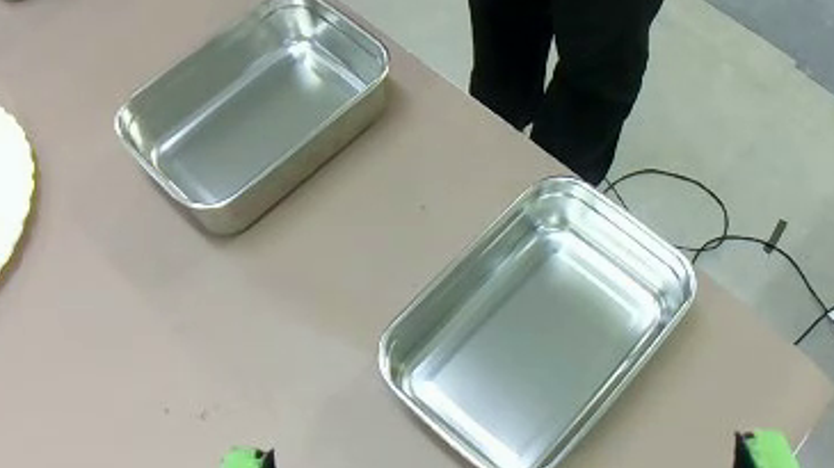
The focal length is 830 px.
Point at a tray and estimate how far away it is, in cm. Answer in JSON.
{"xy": [515, 352], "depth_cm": 53.7}
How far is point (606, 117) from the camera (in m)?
1.312
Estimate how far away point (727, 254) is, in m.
1.581
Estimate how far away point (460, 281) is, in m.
0.524
